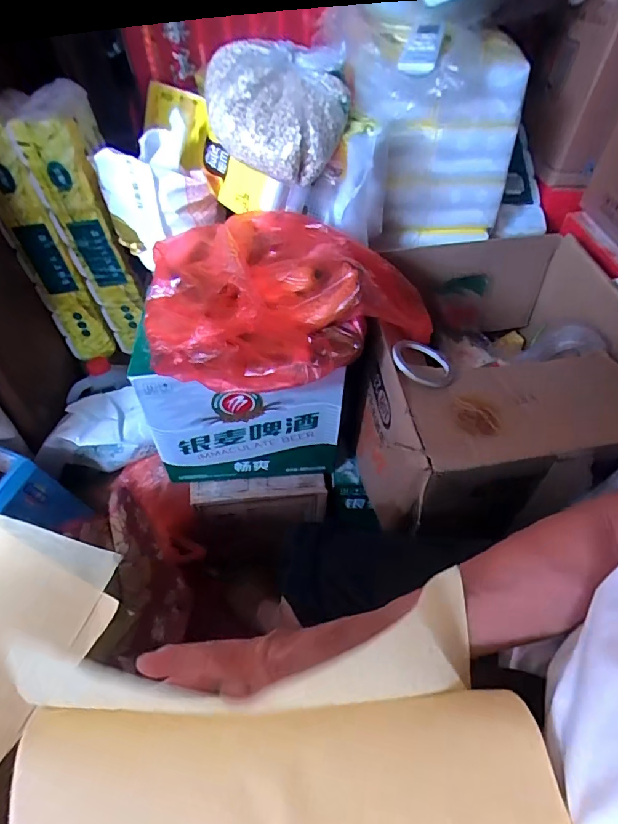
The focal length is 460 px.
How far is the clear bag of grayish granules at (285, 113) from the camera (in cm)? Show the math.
Endpoints: (284, 41), (284, 183)
True size ~ 19.1 cm
Size in the image = 183 - 41 = 142 px
Depth = focal length * true size / size in the image = 460 * 19.1 / 142 = 61.9 cm
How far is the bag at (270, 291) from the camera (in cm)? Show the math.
Endpoints: (145, 335), (416, 289)
True size ~ 36.9 cm
Size in the image = sqrt((416 - 145)**2 + (335 - 289)**2) = 275 px
Depth = focal length * true size / size in the image = 460 * 36.9 / 275 = 61.7 cm
